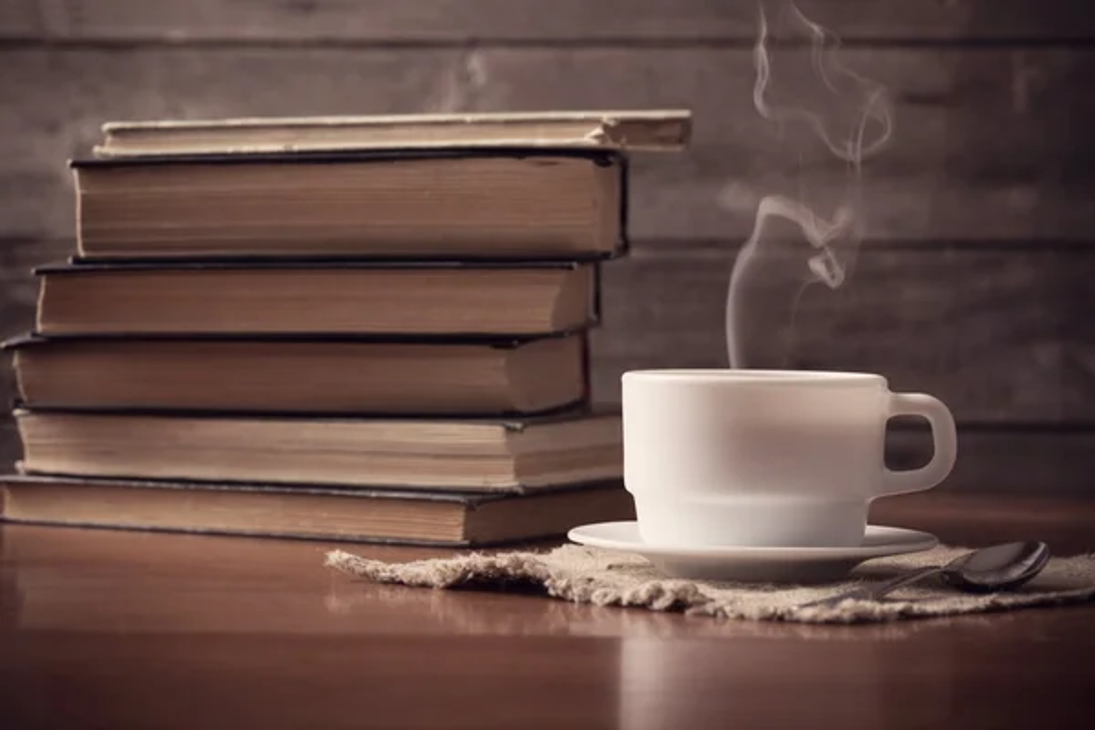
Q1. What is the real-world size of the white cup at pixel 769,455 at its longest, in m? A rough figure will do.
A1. Around 0.12 m long.

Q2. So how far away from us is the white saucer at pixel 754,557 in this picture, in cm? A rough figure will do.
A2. It's about 101 cm away.

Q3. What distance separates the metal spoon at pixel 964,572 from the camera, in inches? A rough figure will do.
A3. Maybe 41 in.

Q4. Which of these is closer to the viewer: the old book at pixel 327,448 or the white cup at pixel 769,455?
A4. Going with the white cup.

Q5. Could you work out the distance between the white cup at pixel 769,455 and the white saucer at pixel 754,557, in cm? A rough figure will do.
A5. 4 cm

